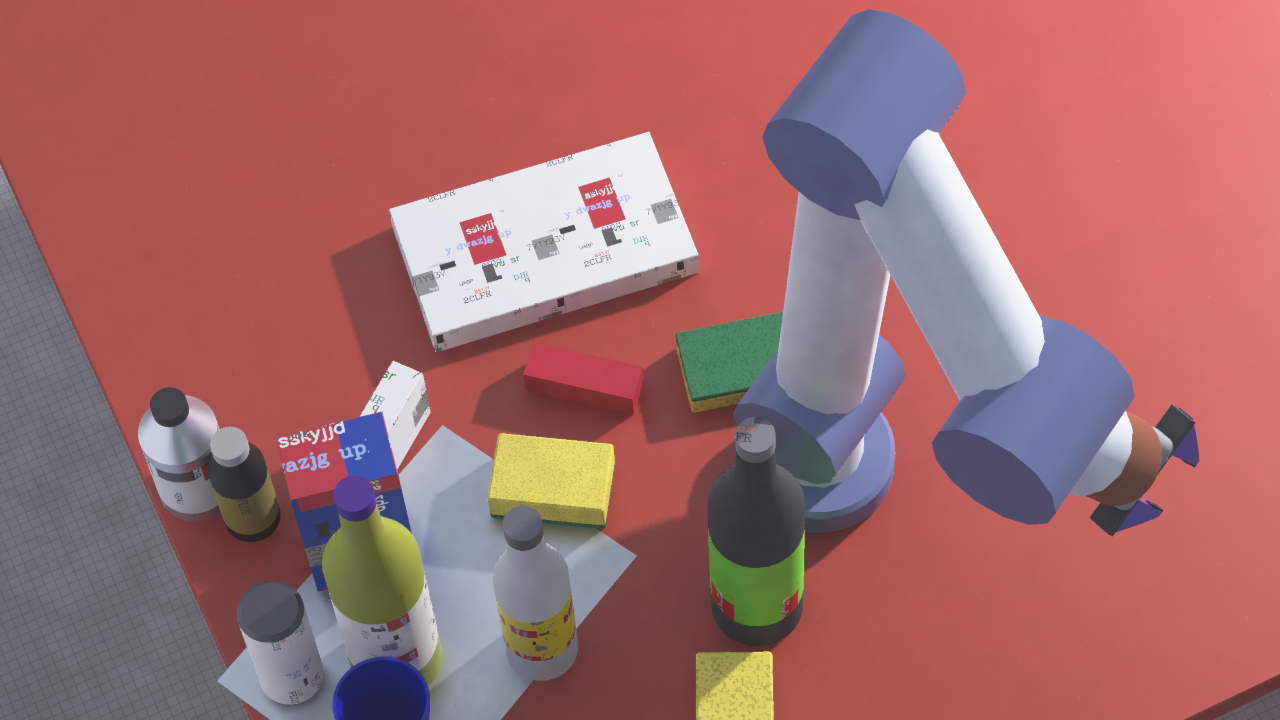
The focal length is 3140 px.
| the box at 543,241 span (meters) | 0.24 |
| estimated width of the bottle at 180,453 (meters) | 0.05 |
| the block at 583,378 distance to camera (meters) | 2.68 |
